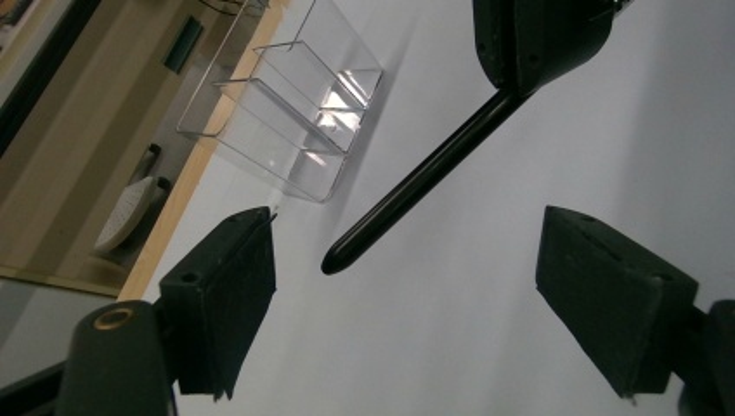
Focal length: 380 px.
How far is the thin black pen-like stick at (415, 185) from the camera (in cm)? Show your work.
Actual size ≈ 7.2 cm
Edge pixels: (323, 271), (516, 91)
Size in pixels = √((516 - 323)² + (271 - 91)²) = 264 px
Distance = focal length · actual size / size in pixels = 380 · 7.2 / 264 = 10.4 cm
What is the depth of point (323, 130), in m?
0.273
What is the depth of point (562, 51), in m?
0.090
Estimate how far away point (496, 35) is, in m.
0.098
